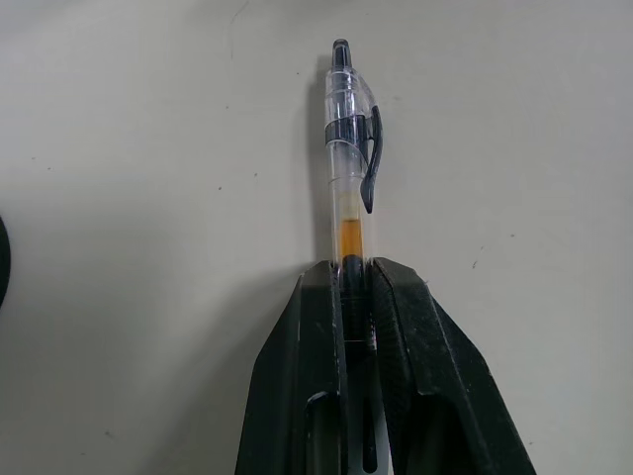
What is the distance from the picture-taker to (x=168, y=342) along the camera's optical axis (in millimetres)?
90

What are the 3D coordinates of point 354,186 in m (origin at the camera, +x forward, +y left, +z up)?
(0.099, -0.010, 0.013)

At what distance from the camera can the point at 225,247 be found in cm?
9.6

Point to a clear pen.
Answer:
[347, 157]

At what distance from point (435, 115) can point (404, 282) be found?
0.050m

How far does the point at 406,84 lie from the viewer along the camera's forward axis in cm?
10.8

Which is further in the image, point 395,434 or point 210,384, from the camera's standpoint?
point 210,384

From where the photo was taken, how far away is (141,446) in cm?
8.4

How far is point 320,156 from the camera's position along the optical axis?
0.103 metres

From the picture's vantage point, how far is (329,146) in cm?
10.3

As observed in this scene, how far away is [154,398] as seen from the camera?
87mm

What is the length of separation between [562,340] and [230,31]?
0.395 feet

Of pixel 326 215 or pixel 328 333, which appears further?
pixel 326 215

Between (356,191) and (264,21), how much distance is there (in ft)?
0.200

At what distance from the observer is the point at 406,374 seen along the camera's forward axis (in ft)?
0.200

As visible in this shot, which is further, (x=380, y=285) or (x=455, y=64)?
(x=455, y=64)

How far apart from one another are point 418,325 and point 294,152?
0.187 feet

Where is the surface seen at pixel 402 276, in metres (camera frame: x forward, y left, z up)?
(0.085, -0.019, -0.008)
